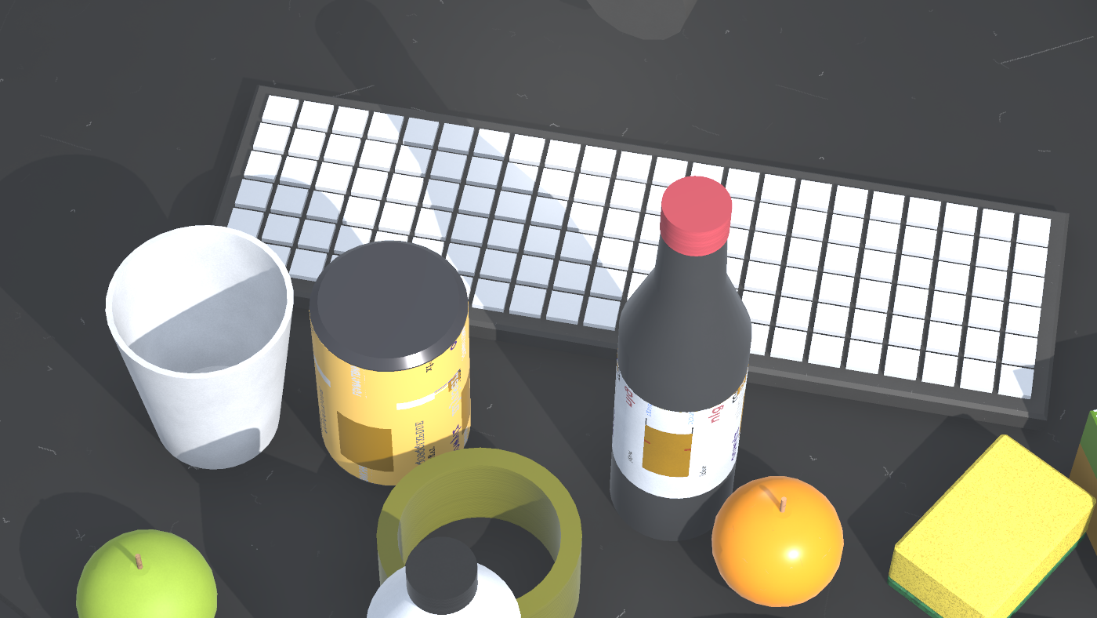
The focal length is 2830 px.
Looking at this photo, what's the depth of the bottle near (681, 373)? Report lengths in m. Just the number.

1.25

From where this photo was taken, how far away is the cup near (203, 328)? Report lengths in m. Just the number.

1.40

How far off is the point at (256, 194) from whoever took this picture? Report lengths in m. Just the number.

1.47

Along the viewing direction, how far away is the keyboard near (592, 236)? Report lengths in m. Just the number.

1.45

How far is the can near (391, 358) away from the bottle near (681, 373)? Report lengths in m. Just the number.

0.14

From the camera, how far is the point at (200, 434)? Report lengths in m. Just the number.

1.35

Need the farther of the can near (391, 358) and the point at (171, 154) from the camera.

point at (171, 154)

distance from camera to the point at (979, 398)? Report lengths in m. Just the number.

1.40

